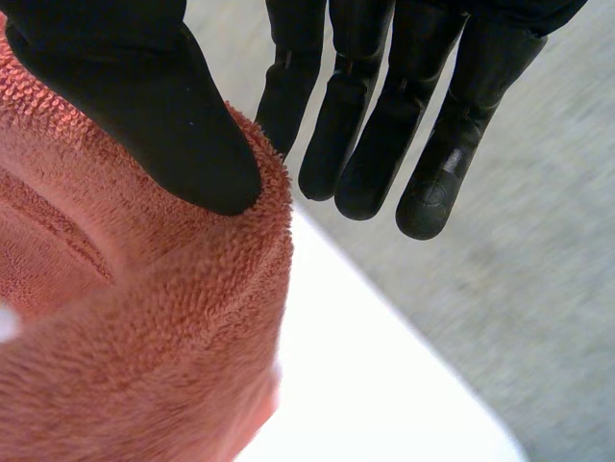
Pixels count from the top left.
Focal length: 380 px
Determine whether the point at x=404, y=294 is positioned at a distance of less than 100cm from the camera. (Y/N)
Y
Please compute the straight-line distance between the point at x=258, y=45 and the point at x=344, y=226. In centimetres, please.
33.3cm
The point at x=556, y=381 or the point at x=258, y=45, farther from camera?
The point at x=258, y=45
Would the point at x=505, y=314 be more than 80cm from the camera in this shot? (Y/N)
N
How big is the depth gap between the point at x=344, y=226 and the point at x=565, y=196? In centimetres, please.
12.6cm
Distance of the point at x=486, y=341 from the lens? In centimetres, please.
56.3cm
Estimate how far the point at x=556, y=381 lies from the point at x=565, y=196 in the physical scene. In centimetres, please.
26.4cm
Say how far the point at x=404, y=294 is from the point at x=486, y=341. In centimetres, please.
13.7cm
